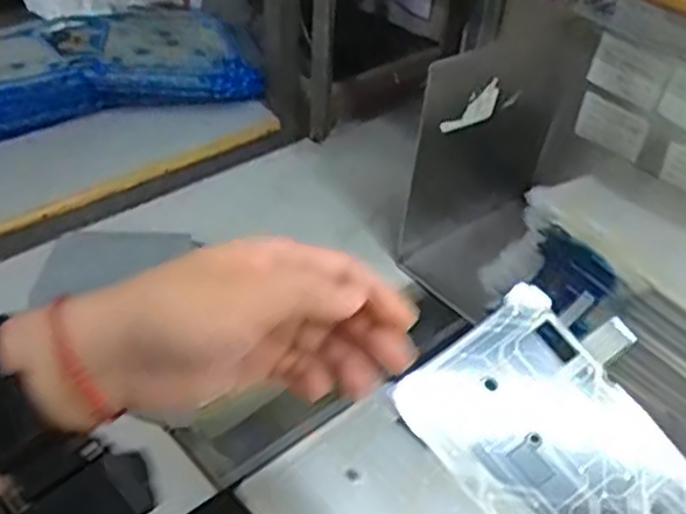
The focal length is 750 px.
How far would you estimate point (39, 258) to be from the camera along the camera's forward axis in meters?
0.577

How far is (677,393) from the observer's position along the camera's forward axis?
1.634ft

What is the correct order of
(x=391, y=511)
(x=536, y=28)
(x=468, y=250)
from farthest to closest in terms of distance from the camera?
(x=468, y=250), (x=536, y=28), (x=391, y=511)

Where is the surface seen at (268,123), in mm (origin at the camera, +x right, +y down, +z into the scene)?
(-73, -131, 745)

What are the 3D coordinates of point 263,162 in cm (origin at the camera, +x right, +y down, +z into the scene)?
(-7.5, -8.8, 70.8)

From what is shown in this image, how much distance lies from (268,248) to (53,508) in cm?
15.3

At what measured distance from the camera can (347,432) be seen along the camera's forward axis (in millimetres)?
472

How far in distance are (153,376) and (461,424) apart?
0.223 metres

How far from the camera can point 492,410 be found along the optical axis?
483 mm

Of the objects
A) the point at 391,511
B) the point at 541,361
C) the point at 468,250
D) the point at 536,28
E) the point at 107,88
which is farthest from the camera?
the point at 107,88

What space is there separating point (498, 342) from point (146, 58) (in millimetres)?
448

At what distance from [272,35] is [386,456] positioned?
43.9 cm

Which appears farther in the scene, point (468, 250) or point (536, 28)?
point (468, 250)

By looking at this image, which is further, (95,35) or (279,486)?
(95,35)

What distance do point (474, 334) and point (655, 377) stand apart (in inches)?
4.84

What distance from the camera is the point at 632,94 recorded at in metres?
0.592

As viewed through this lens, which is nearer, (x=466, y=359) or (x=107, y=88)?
(x=466, y=359)

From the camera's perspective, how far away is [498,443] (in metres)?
0.470

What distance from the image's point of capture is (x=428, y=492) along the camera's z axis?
1.465 feet

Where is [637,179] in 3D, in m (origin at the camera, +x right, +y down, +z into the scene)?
(0.237, -0.062, 0.608)

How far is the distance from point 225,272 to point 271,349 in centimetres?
5.7

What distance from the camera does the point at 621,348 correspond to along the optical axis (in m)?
0.488

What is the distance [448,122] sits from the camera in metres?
0.555
